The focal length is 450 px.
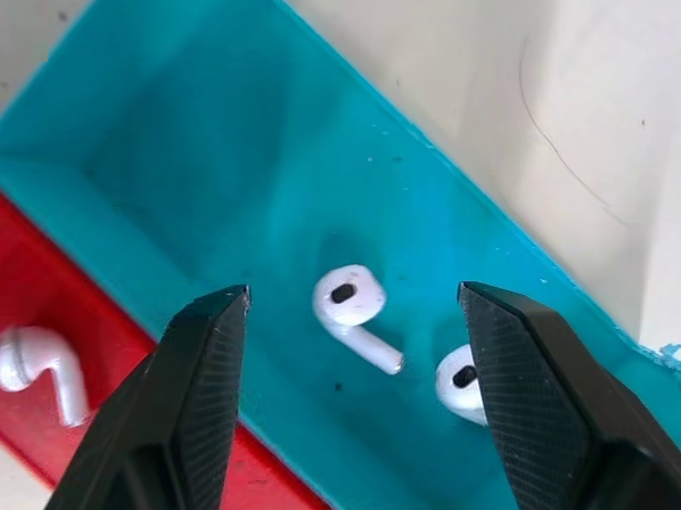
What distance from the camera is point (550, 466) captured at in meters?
0.065

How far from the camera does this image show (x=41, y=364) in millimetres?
119

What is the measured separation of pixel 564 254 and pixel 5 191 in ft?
0.510

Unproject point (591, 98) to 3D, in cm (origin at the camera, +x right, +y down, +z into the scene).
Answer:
(7.7, -4.8, 13.8)

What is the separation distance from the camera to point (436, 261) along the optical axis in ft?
0.461

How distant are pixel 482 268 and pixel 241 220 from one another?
0.077m

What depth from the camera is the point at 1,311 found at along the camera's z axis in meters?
0.118

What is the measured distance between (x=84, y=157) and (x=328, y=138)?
75 millimetres

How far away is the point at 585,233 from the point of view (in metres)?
0.141

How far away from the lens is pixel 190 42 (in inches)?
5.19

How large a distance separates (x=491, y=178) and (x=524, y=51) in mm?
39

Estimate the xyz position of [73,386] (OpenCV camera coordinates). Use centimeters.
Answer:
(-7.4, 3.7, 12.3)

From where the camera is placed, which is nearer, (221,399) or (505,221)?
(221,399)

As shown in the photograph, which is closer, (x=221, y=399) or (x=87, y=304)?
(x=221, y=399)

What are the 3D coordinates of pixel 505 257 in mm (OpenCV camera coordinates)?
(51, 1, 140)

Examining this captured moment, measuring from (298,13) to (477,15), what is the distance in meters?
0.054

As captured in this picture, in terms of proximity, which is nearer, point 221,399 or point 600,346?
point 221,399

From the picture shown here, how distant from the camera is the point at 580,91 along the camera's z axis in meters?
0.138

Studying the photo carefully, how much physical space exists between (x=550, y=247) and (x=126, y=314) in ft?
0.408

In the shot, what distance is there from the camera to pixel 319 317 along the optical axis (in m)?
0.134

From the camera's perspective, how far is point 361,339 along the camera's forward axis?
13.3 centimetres
